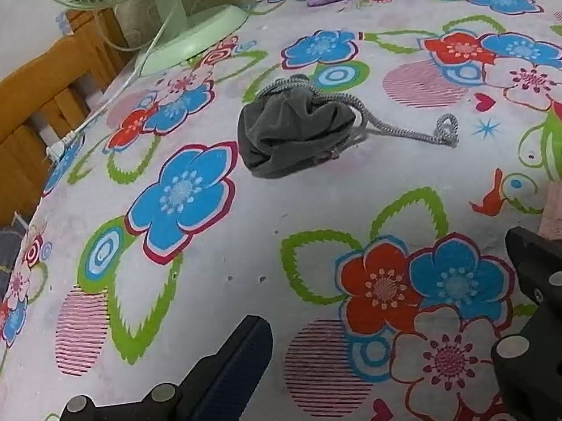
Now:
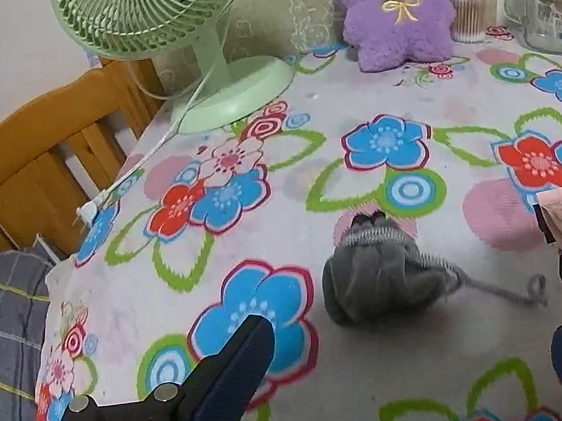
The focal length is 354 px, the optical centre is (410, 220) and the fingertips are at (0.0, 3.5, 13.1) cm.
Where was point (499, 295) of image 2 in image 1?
[411, 139]
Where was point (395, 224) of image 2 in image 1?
[308, 82]
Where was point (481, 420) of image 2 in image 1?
[384, 244]
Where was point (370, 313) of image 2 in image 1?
[273, 142]
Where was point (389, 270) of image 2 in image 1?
[292, 104]
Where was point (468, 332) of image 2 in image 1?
[377, 169]
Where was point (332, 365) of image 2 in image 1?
[243, 208]
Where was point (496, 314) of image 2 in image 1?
[407, 153]
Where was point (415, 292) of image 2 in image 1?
[316, 119]
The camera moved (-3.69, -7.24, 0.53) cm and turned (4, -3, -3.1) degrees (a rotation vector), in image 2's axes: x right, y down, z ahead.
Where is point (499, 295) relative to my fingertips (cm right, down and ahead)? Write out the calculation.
Same point in image 1: (411, 139)
Lens distortion: small
Without the rotation = (411, 139) rotated by (-4, 3, 3.1) degrees = (433, 165)
Disparity in y = 165 − 295 = -130 px
Pixels from centre = 165 − 220 = -55 px
Depth = (focal length × move down − pixels from centre × move ahead) ÷ disparity = (354 × (-7.24) − (-55) × 0.53) ÷ (-130) = (-2562.96 − (-29.15)) ÷ (-130) = -2533.81 ÷ (-130) = 19.5 cm
Right of the camera ≈ 5.1 cm
Down from the camera ≈ 4.3 cm
From the fingertips = (right, down, depth) − fingertips = (5.1, 4.3, 19.5) − (0.0, 3.5, 13.1) = (5.1, 0.8, 6.4) cm
Would the fingertips close on that exact spot? no
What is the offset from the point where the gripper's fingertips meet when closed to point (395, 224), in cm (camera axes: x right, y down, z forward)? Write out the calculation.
Same point in image 1: (308, 82)
Lens distortion: too large to triangulate
Depth by eye ≈ 18.8 cm
Right of the camera = (x − centre x) × depth ÷ focal length = (395 − 410) × 18.8 ÷ 354 = -0.8 cm
Down from the camera = (y − centre y) × depth ÷ focal length = (224 − 220) × 18.8 ÷ 354 = 0.2 cm
From the fingertips = (right, down, depth) − fingertips = (-0.8, 0.2, 18.8) − (0.0, 3.5, 13.1) = (-0.8, -3.3, 5.7) cm
Would the fingertips close on that exact spot? no
